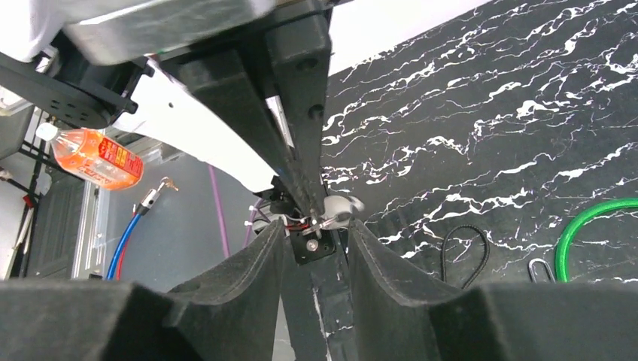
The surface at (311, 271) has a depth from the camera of 20.7 inches.
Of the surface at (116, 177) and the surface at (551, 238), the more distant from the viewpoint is the surface at (116, 177).
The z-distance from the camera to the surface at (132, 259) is 26.1 inches.
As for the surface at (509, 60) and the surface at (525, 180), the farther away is the surface at (509, 60).
